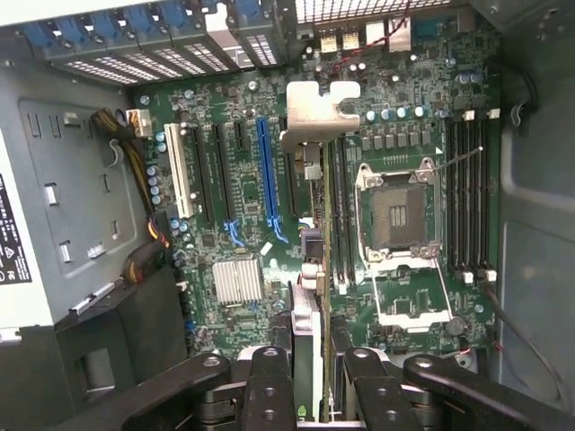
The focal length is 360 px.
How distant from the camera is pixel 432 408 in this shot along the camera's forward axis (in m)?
0.10

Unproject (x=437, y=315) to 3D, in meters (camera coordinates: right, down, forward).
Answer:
(0.127, 0.081, 0.297)

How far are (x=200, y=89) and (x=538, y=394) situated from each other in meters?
0.38

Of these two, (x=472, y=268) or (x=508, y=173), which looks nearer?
(x=508, y=173)

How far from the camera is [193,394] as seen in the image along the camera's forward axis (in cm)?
9.4

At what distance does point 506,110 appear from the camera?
11.74 inches

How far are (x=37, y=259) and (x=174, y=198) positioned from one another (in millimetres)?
147

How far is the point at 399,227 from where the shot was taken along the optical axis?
1.079ft

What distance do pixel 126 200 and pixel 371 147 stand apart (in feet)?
0.73

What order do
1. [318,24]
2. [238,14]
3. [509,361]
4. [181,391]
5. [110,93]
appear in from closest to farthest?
[181,391]
[238,14]
[318,24]
[110,93]
[509,361]

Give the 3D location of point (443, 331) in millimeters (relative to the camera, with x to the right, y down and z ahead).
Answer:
(156, 112, 351)

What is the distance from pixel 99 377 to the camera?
239mm

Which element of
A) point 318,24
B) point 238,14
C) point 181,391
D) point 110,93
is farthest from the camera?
point 110,93

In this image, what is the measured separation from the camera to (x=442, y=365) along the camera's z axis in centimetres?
10.3

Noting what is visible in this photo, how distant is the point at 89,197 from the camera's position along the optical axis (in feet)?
0.85

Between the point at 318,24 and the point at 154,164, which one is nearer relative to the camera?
the point at 318,24

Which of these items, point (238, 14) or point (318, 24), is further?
point (318, 24)

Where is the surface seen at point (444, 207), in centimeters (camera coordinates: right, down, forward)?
(14.5, -1.1, 32.4)

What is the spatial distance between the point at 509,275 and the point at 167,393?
1.070ft

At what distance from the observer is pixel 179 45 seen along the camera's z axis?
0.719ft

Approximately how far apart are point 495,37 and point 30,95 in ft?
1.15

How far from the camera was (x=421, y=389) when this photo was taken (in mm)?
100

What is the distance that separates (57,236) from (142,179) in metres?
0.11
